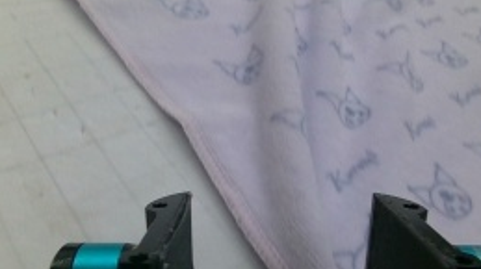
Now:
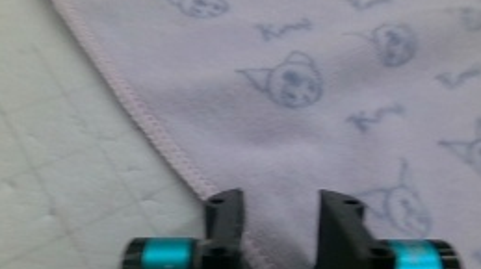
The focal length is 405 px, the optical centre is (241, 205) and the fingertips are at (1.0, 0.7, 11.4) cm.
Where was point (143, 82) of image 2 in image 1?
[146, 58]
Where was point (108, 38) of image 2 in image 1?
[121, 28]
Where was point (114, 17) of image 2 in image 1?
[125, 15]
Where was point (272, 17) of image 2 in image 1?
[239, 19]
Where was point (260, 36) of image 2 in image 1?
[233, 32]
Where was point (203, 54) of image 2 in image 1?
[190, 43]
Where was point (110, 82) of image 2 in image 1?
[122, 56]
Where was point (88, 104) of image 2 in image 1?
[106, 69]
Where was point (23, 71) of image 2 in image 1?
[59, 46]
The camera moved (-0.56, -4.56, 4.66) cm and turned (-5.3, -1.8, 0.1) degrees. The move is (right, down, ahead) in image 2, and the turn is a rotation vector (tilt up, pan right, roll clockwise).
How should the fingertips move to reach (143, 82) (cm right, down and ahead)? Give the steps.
Same point in image 1: (146, 58)
Lens distortion: small
With the camera's turn undone = (146, 58) rotated by (5.3, 1.8, -0.1) degrees = (156, 15)
Parallax in y = 15 - 82 = -67 px
Pixels from centre = 15 - 205 = -190 px
Depth = (focal length * move down - pixels from centre * move ahead) / parallax = (405 * (-4.56) - (-190) * 4.66) / (-67) = (-1846.8 - (-885.4)) / (-67) = -961.4 / (-67) = 14.3 cm
Right of the camera = (x - centre x) * depth / focal length = (143 - 241) * 14.3 / 405 = -3.5 cm
Down from the camera = (y - centre y) * depth / focal length = (82 - 205) * 14.3 / 405 = -4.3 cm
From the fingertips = (right, down, depth) - fingertips = (-3.5, -4.3, 14.3) - (1.0, 0.7, 11.4) = (-4.5, -5.0, 2.9) cm
Between the fingers? no
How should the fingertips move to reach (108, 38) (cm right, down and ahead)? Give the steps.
Same point in image 1: (121, 28)
Lens distortion: small
With the camera's turn undone = (121, 28) rotated by (5.3, 1.8, -0.1) degrees = (129, -17)
Parallax in y = -17 - 38 = -55 px
Pixels from centre = -17 - 205 = -222 px
Depth = (focal length * move down - pixels from centre * move ahead) / parallax = (405 * (-4.56) - (-222) * 4.66) / (-55) = (-1846.8 - (-1034.52)) / (-55) = -812.28 / (-55) = 14.8 cm
Right of the camera = (x - centre x) * depth / focal length = (108 - 241) * 14.8 / 405 = -4.9 cm
Down from the camera = (y - centre y) * depth / focal length = (38 - 205) * 14.8 / 405 = -6.1 cm
From the fingertips = (right, down, depth) - fingertips = (-4.9, -6.1, 14.8) - (1.0, 0.7, 11.4) = (-5.9, -6.8, 3.4) cm
Between the fingers? no
